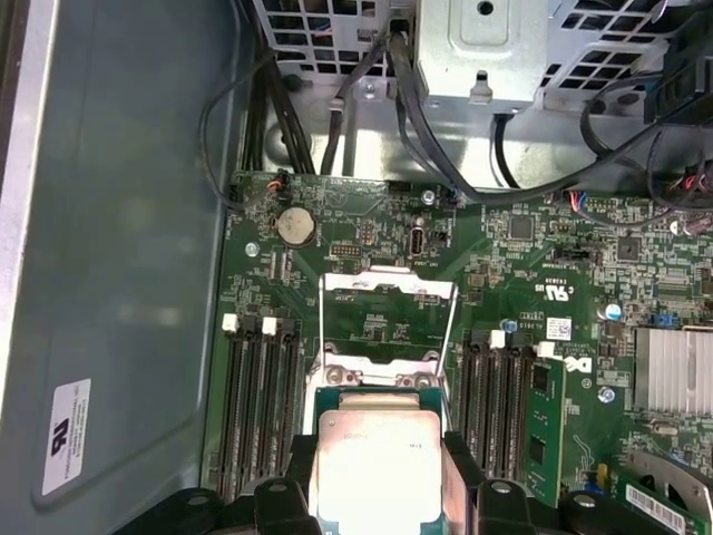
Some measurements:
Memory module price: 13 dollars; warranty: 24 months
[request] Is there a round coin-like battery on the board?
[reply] Yes, there is.
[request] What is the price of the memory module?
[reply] The memory module costs 13 dollars.
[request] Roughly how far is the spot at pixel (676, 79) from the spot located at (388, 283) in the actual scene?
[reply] 6.1 in
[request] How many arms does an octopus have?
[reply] Eight arms
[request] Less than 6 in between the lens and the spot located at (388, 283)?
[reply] no
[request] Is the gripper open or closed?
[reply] Open, with its fingers apart.
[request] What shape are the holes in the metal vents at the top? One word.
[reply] Rectangular
